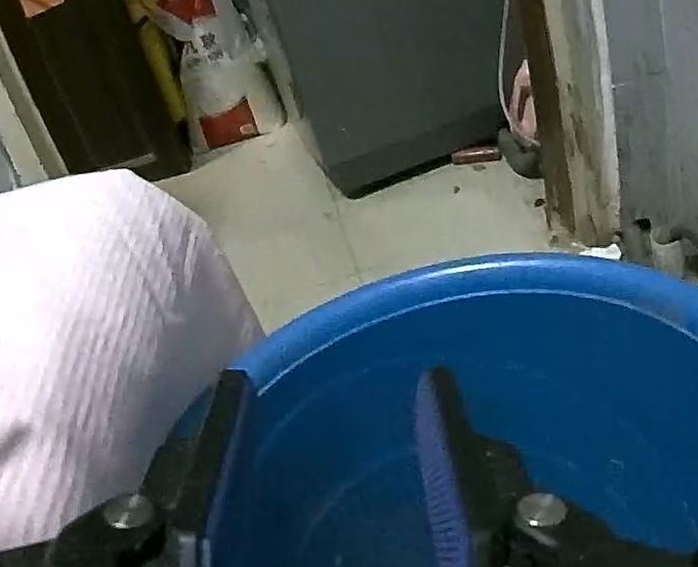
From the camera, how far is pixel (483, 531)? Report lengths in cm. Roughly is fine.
~8 centimetres.
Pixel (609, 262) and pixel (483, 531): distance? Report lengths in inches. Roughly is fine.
~10 inches.
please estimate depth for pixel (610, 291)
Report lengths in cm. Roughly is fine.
~29 centimetres.
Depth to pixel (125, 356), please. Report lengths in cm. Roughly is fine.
~23 centimetres.
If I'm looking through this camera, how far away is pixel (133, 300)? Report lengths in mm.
~257 millimetres.
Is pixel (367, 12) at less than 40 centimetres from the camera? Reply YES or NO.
NO.
